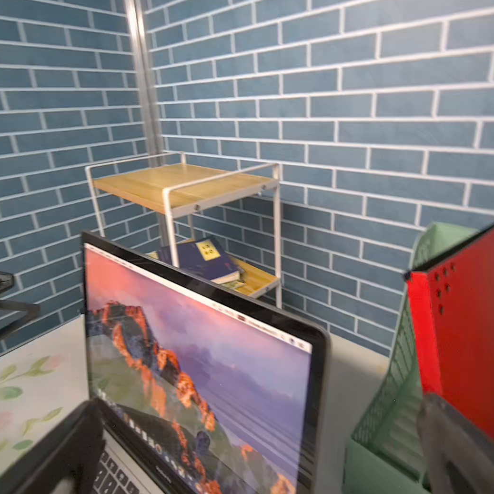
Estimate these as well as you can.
approach-axis distance from the jaw tips to the keyboard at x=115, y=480: 141 mm
TCP lateral offset to the laptop lid: Left by 39 mm
the keyboard vert. offset from the tool axis, wrist cam: Down by 319 mm
the keyboard left/right of gripper: Left
